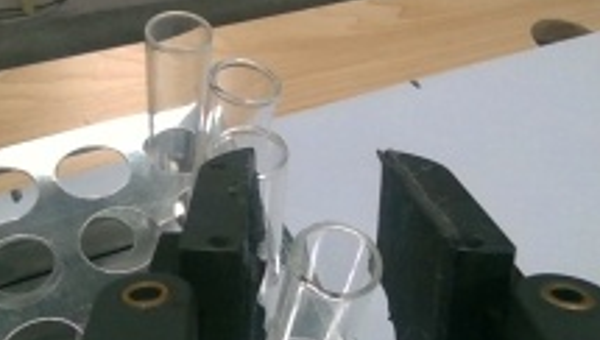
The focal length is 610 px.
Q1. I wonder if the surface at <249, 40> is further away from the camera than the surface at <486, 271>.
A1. Yes.

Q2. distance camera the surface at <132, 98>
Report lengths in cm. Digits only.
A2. 30.7

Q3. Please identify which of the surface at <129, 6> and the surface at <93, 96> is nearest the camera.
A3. surface at <93, 96>

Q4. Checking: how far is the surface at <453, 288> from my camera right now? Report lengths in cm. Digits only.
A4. 7.8

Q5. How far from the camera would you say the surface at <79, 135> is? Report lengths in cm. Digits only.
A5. 16.1

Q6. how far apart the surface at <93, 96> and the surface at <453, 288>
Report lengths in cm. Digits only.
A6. 26.5

